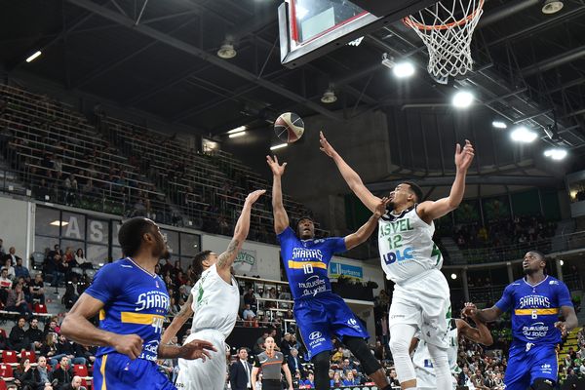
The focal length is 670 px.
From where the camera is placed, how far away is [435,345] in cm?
645

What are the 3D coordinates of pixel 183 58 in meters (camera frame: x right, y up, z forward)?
(-4.67, 5.88, 28.77)

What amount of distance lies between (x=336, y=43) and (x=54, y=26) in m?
22.0

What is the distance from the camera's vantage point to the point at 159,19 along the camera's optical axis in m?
23.1

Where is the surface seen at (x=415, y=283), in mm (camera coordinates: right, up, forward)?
(1219, -872, 6625)

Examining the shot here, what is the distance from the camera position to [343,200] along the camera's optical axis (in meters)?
37.3

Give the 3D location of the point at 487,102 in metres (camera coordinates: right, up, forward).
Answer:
(7.23, 3.42, 24.91)

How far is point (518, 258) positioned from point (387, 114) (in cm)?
1098

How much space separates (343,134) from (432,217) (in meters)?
29.4

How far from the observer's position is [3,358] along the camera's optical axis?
14.4 metres

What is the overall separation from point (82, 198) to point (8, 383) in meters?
10.9

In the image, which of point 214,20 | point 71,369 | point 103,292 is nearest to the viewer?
point 103,292

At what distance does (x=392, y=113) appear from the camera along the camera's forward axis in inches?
1401

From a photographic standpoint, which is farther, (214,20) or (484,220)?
(484,220)

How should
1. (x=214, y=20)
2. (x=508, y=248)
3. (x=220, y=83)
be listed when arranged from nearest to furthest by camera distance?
1. (x=214, y=20)
2. (x=220, y=83)
3. (x=508, y=248)

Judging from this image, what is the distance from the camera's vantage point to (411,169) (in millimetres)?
35500

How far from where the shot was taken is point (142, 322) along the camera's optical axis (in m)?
4.34

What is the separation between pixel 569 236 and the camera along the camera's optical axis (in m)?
37.1

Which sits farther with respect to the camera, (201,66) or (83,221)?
(201,66)

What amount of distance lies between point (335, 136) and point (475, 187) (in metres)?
9.79

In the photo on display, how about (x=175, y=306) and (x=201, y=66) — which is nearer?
(x=175, y=306)

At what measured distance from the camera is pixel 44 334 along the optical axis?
52.2ft

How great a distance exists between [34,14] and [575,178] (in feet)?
97.7
